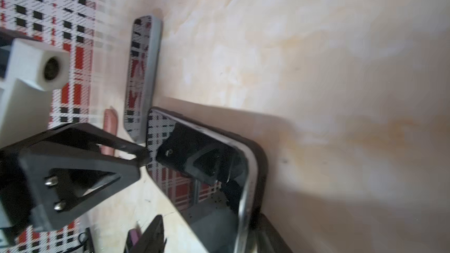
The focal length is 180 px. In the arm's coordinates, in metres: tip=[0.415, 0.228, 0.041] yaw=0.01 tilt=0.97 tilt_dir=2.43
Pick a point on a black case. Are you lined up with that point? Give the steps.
Black case: at (261, 163)
Going straight down, the gripper lands at: (221, 219)
Gap right in the image ≈ 0.022 m
Gap up in the image ≈ 0.032 m
Image right, in the arm's axes = (cos(yaw), sin(yaw)) = (cos(0.01), sin(0.01)) = (1.000, 0.010)
Image up, in the arm's axes = (-sin(yaw), cos(yaw)) = (-0.010, 1.000)
Move = gap right × image right + gap up × image up = 0.022 × (1.000, 0.010) + 0.032 × (-0.010, 1.000) = (0.022, 0.032) m
Goal = tip + move = (0.415, 0.228) + (0.022, 0.032) = (0.437, 0.260) m
Distance to move = √(0.022² + 0.032²) = 0.039 m
Lined up (within 0.02 m)? 0.039 ≥ 0.02, so no
